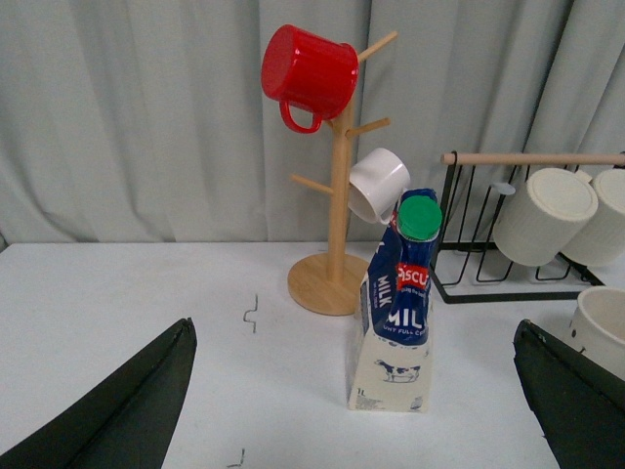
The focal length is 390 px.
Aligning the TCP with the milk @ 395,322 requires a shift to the right.
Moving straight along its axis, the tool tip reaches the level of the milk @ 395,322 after 14 cm.
